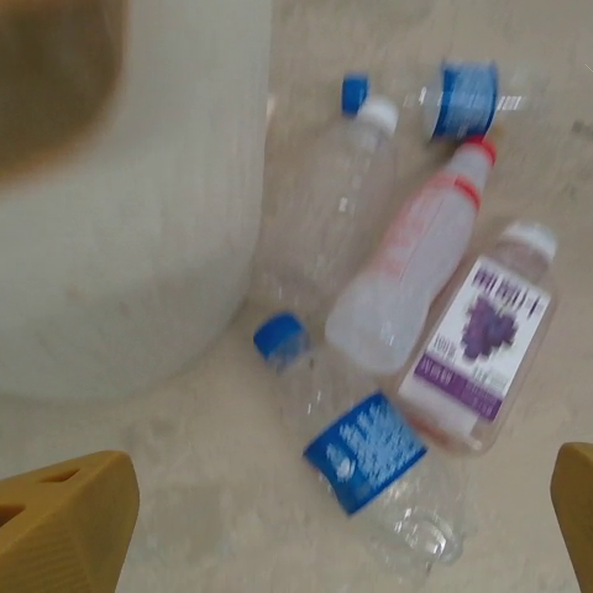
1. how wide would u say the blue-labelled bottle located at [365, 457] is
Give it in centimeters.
5.1 centimetres
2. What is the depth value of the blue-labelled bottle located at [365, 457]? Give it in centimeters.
24.0 centimetres
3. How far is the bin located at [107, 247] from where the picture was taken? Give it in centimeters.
14.7 centimetres
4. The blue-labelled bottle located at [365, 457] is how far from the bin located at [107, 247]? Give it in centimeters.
15.7 centimetres
